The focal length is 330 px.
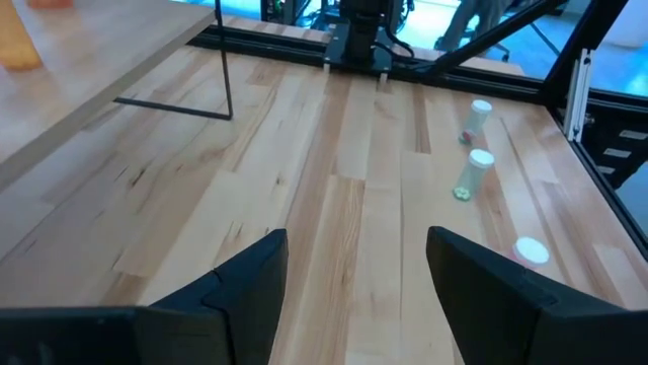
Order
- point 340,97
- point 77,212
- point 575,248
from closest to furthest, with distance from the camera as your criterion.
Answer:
point 77,212 → point 575,248 → point 340,97

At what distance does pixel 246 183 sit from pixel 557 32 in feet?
13.927

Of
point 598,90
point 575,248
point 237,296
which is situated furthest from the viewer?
point 598,90

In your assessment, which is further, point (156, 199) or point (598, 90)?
point (598, 90)

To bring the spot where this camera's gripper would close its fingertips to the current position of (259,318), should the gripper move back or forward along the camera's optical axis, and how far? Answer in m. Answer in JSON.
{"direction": "back", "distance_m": 0.032}

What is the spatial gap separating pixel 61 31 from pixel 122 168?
14.9cm

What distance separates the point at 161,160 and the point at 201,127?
81 millimetres

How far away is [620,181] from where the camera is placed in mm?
674

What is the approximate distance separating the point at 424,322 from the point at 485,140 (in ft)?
1.087

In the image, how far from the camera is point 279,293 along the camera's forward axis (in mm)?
94

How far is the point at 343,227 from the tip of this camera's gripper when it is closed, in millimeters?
243

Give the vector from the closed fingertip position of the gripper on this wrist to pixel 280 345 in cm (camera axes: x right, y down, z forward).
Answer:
(-4.7, 10.7, 14.9)

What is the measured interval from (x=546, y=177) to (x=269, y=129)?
1.287 feet

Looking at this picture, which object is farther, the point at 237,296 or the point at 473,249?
the point at 473,249

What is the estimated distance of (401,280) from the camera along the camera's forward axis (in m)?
0.312

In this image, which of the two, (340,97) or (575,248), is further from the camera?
(340,97)

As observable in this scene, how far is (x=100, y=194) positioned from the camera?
1.141 ft

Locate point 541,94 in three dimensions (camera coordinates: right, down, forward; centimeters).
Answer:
(39.7, -16.9, 60.3)

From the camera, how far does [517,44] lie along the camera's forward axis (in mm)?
3121

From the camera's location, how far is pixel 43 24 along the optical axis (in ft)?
0.949

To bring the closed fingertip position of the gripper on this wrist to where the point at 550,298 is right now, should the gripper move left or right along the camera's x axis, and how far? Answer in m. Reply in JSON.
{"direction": "right", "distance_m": 0.032}

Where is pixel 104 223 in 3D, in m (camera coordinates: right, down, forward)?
(-0.221, 0.037, 0.322)

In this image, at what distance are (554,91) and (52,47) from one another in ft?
2.347

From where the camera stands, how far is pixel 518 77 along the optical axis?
63.1 cm

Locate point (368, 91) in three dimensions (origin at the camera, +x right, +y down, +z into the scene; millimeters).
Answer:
(72, -165, 576)

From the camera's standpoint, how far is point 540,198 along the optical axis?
0.420 meters

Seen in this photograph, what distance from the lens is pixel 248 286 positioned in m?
0.069
